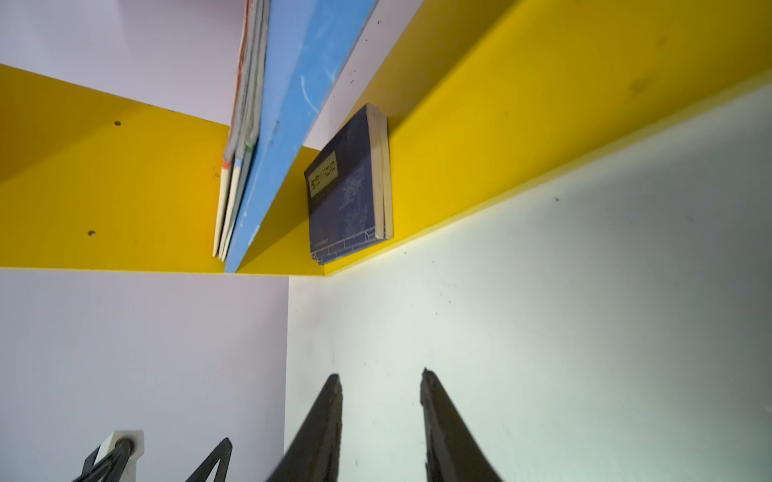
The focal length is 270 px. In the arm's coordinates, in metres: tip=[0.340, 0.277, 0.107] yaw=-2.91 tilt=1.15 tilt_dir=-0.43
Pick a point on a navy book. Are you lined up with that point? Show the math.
Navy book: pixel (350, 171)
Going straight down, the gripper lands at: (545, 350)
Gap right in the picture ≈ -0.188 m
Gap up in the picture ≈ 0.144 m
Picture right, in the arm's axes = (cos(yaw), sin(yaw)) = (cos(-2.91), sin(-2.91)) = (-0.973, -0.230)
Picture up, in the arm's axes = (-sin(yaw), cos(yaw)) = (0.230, -0.973)
Move = gap right × picture right + gap up × picture up = -0.188 × (-0.973, -0.230) + 0.144 × (0.230, -0.973) = (0.216, -0.097) m
Goal = tip + move = (0.340, 0.277) + (0.216, -0.097) = (0.556, 0.180) m
Length of the move = √(0.216² + (-0.097)²) = 0.237 m
Lined up (within 0.02 m)? 0.237 ≥ 0.02, so no
